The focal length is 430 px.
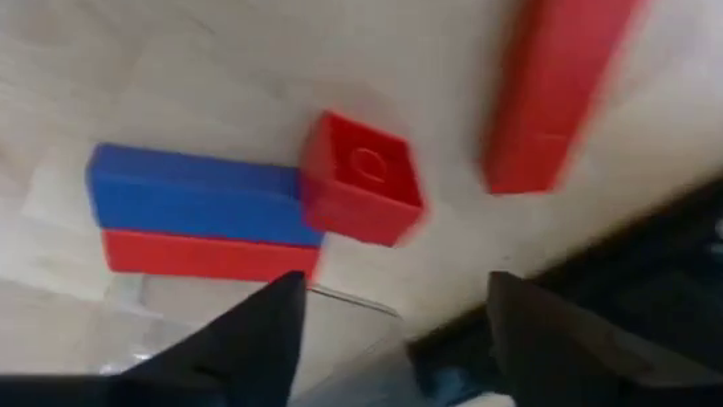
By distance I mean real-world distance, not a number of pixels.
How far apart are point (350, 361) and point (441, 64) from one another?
200 millimetres

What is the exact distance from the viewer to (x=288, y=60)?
119 mm

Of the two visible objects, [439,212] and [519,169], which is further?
[439,212]

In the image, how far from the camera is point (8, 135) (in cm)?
12.6

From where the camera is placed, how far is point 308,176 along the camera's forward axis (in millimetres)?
135

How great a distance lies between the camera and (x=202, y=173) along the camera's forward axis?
13.4cm

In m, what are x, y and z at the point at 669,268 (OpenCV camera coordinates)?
(0.120, 0.025, 0.168)

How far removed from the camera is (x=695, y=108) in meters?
0.147

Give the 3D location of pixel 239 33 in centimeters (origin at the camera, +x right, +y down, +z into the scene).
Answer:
(-3.2, -4.4, 11.2)

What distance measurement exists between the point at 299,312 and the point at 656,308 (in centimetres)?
14.7

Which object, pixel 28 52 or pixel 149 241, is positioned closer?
pixel 28 52

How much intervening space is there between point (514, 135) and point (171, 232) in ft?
0.379

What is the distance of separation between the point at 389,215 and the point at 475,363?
0.146m

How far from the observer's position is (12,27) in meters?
0.105

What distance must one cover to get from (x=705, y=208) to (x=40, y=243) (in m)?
0.261

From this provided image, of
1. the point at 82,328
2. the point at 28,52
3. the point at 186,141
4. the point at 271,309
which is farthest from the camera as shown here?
the point at 82,328

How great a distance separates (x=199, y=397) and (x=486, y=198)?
0.456 ft

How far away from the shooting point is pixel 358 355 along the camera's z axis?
10.29 inches

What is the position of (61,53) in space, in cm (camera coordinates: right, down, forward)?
(-7.8, -3.9, 11.1)

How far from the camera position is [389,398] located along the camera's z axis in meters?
0.270

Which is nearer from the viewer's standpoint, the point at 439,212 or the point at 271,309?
the point at 271,309

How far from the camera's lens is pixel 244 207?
0.141 metres

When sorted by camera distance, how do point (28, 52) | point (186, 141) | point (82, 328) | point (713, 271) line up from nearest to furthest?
point (28, 52) < point (186, 141) < point (713, 271) < point (82, 328)
